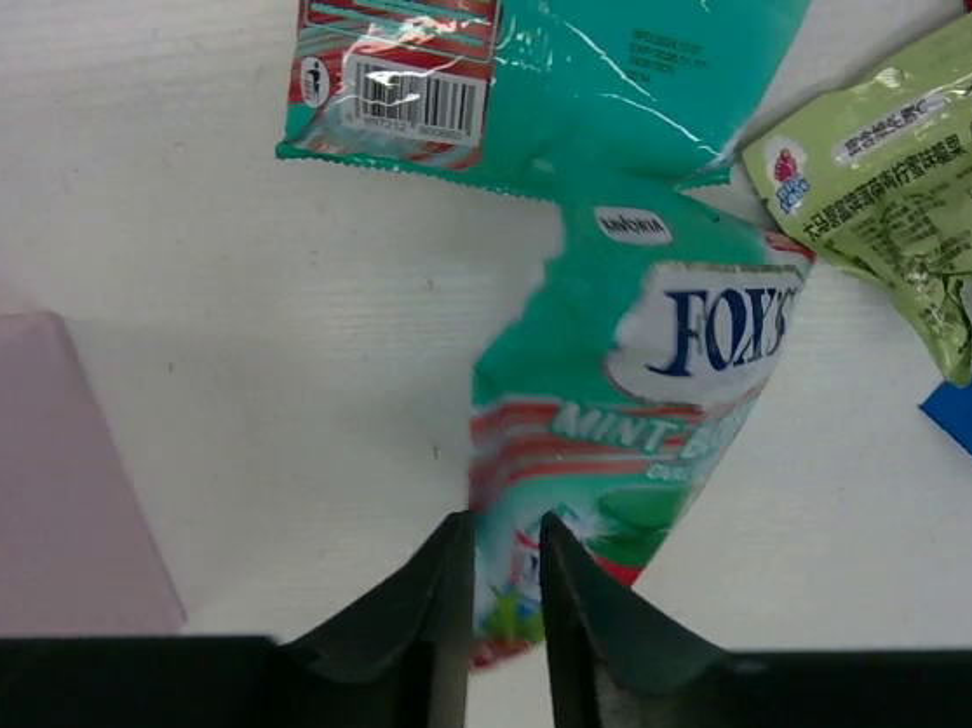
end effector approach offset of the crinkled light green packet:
10cm
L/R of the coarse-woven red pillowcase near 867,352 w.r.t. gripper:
No coarse-woven red pillowcase in view
